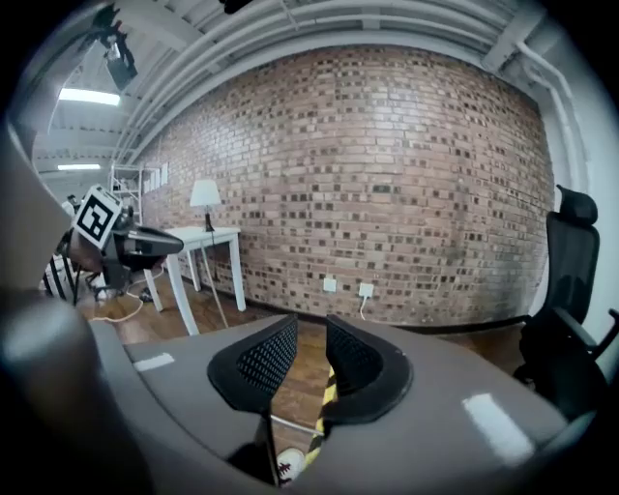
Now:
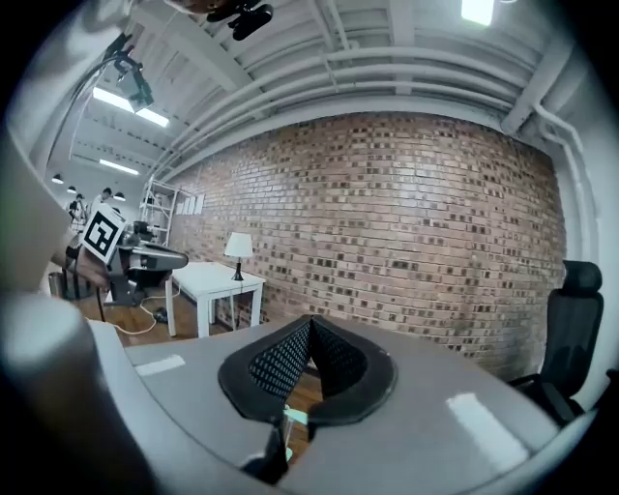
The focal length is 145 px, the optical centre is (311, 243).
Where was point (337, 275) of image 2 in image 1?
[314, 208]
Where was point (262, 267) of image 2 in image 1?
[235, 217]
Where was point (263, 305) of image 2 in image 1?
[242, 257]
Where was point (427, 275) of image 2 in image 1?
[412, 198]
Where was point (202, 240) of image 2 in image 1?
[173, 209]
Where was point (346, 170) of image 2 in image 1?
[313, 100]
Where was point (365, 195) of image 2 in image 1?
[335, 121]
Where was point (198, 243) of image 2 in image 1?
[170, 213]
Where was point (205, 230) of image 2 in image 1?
[174, 198]
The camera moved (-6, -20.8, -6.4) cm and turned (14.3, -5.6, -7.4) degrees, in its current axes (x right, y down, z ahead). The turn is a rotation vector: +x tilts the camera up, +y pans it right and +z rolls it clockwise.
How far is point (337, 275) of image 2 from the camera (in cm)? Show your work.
Match in image 1: (314, 208)
Lens distortion: small
Without the rotation = (314, 208) rotated by (-14.3, 5.6, 7.4) degrees = (330, 246)
Disparity in y = 246 - 275 = -29 px
Pixels from centre = 246 - 243 = 3 px
Depth = (focal length * move down - pixels from centre * move ahead) / disparity = (145 * (-20.8) - 3 * (-6.4)) / (-29) = (-3016 - (-19.2)) / (-29) = -2996.8 / (-29) = 103.3 cm
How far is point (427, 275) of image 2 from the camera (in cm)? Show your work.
Match in image 1: (412, 198)
Lens distortion: too large to triangulate
Depth: about 79.4 cm
